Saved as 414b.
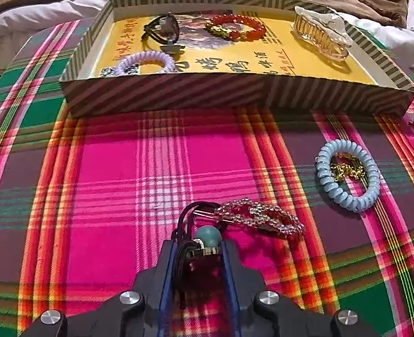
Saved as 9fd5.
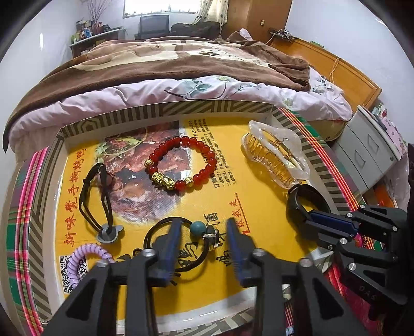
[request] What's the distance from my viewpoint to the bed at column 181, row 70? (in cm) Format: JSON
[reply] {"value_cm": 46.7}
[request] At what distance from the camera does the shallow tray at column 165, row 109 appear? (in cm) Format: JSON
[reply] {"value_cm": 19.0}
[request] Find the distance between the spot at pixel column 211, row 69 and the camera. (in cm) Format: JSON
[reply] {"value_cm": 51.4}
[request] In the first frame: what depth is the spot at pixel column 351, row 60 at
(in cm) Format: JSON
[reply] {"value_cm": 28.1}
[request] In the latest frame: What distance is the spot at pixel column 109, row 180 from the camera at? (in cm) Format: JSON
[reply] {"value_cm": 13.8}
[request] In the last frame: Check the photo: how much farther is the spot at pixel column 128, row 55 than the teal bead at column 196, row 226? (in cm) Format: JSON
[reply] {"value_cm": 41.6}
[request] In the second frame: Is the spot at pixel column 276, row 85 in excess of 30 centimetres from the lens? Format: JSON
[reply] {"value": true}
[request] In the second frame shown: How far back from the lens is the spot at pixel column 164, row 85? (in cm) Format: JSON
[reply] {"value_cm": 39.3}
